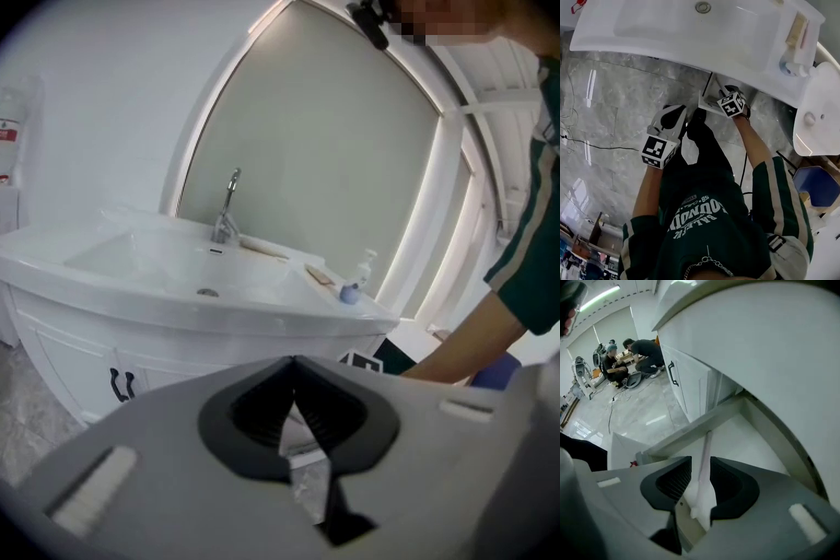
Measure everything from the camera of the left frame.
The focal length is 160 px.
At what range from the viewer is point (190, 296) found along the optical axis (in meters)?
0.20

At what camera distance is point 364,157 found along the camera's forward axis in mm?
791

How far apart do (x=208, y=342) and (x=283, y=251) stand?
1.753ft

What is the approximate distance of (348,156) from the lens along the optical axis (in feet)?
2.52

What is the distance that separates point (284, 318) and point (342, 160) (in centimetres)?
96.4

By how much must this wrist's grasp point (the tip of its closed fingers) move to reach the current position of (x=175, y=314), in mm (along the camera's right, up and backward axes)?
(-151, 8, -87)

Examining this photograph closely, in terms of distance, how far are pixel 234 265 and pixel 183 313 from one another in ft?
1.27

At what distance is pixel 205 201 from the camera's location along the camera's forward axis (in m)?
0.69

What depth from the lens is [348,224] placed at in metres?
0.94

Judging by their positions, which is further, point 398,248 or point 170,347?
point 398,248

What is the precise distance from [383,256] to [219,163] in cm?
124.9

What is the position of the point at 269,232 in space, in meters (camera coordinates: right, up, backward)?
(-0.055, 0.247, -0.835)

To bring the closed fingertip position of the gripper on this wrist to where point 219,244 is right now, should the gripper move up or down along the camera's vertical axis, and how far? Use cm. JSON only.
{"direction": "up", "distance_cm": 18.1}

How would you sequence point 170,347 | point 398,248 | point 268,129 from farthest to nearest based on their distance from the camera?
point 398,248, point 268,129, point 170,347

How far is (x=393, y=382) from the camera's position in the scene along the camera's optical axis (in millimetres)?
59

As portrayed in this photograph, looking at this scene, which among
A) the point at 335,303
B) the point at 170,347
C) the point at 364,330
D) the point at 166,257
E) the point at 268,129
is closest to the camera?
the point at 170,347

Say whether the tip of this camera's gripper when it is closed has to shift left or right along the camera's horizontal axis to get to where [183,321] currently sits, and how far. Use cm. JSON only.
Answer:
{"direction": "left", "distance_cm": 14.4}

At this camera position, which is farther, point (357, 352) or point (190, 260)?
point (190, 260)

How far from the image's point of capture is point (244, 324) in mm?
237

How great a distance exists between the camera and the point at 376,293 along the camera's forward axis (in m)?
1.30

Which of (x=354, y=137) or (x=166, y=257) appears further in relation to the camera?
(x=354, y=137)

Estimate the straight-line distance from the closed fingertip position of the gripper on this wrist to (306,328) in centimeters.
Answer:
18.2

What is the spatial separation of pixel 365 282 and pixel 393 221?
965mm

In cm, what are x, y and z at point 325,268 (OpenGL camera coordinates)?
(21.5, 5.5, -76.1)

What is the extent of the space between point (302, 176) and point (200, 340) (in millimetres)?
850

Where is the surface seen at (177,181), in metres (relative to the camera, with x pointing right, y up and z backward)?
(-0.450, 0.430, -0.595)

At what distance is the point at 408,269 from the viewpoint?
1.09 metres
